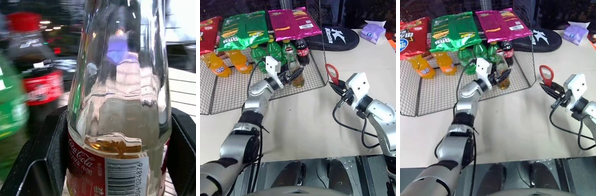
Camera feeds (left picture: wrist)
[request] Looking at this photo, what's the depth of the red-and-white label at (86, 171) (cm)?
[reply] 6.5
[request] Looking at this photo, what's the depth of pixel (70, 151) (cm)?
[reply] 6.8
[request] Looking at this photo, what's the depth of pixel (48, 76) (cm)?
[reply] 17.9
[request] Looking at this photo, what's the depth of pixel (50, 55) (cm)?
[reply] 18.8
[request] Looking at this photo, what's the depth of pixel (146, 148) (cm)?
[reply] 6.0
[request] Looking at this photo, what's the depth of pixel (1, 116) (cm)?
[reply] 13.0
